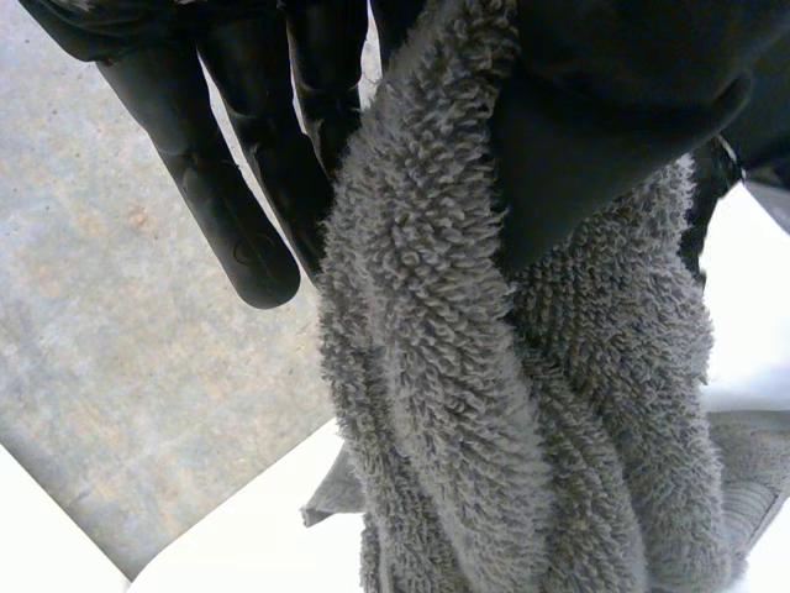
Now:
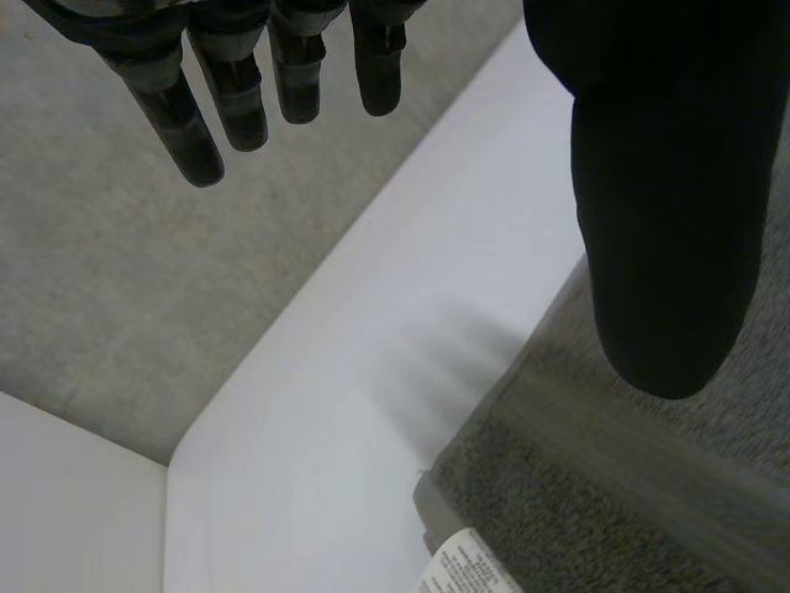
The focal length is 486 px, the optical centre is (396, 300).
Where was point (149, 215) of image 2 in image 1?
[192, 367]
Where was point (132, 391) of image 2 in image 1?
[130, 503]
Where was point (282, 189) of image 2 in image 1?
[298, 368]
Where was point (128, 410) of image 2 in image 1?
[121, 520]
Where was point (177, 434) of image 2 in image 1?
[151, 553]
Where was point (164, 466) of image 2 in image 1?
[129, 581]
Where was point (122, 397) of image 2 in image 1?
[120, 507]
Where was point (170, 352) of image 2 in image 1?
[171, 478]
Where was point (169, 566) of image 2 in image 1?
out of view
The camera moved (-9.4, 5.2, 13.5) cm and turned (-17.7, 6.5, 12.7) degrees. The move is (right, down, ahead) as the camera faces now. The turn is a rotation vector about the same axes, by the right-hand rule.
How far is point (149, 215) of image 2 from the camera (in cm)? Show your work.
In image 1: (192, 367)
Lens distortion: small
Without the rotation = (192, 367) rotated by (17.7, -6.5, -12.7) degrees = (130, 268)
Shift in y = 268 − 215 = 53 px
Pixels from centre = 268 − 300 = -32 px
Depth = (focal length × move down − pixels from centre × move ahead) / shift = (486 × 5.2 − (-32) × 13.5) / 53 = (2527.2 − (-432)) / 53 = 2959.2 / 53 = 55.8 cm
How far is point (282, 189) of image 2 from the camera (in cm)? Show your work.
In image 1: (298, 368)
Lens distortion: small
Without the rotation = (298, 368) rotated by (17.7, -6.5, -12.7) degrees = (240, 244)
Shift in y = 244 − 189 = 55 px
Pixels from centre = 244 − 300 = -56 px
Depth = (focal length × move down − pixels from centre × move ahead) / shift = (486 × 5.2 − (-56) × 13.5) / 55 = (2527.2 − (-756)) / 55 = 3283.2 / 55 = 59.7 cm
